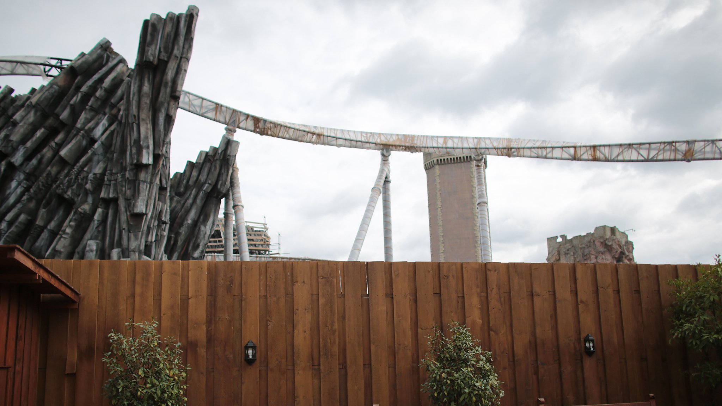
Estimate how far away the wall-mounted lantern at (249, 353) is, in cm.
785.2
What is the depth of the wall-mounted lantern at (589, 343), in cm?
864.1
